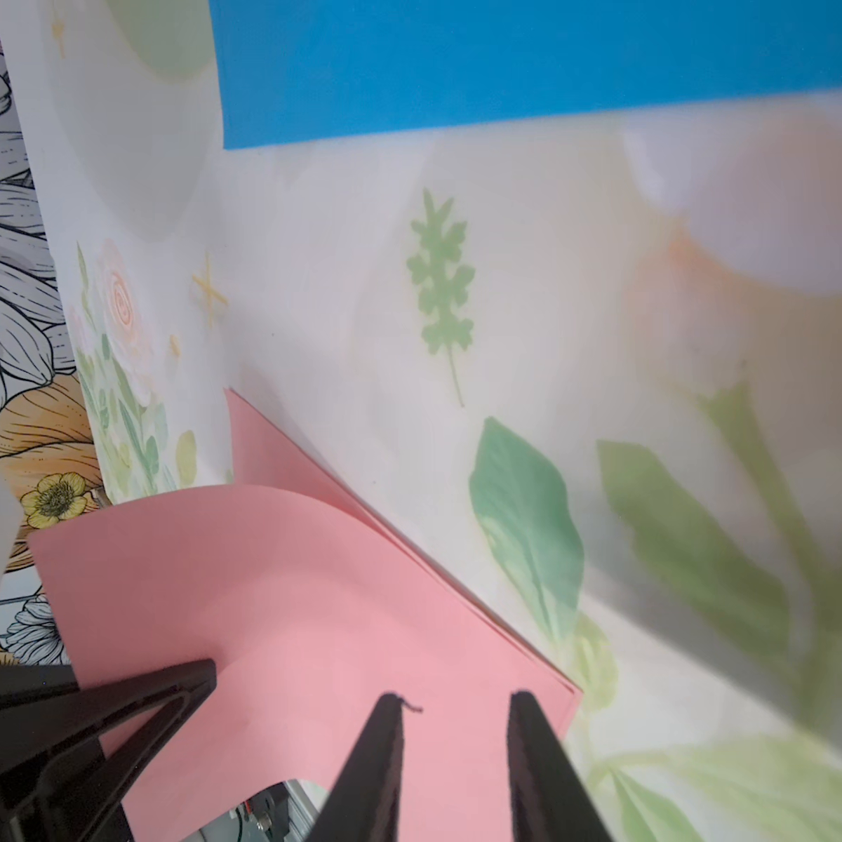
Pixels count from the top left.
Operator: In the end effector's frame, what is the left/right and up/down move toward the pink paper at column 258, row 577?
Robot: 8.6 centimetres to the left; 5.2 centimetres down.
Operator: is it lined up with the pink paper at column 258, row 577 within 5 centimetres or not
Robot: Nope.
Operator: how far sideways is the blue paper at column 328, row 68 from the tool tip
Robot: 3.4 centimetres to the left.
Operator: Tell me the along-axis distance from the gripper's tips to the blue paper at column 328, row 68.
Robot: 8.3 centimetres.
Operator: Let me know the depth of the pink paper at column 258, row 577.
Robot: 20.2 centimetres.
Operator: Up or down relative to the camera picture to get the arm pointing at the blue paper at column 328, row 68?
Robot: Up.
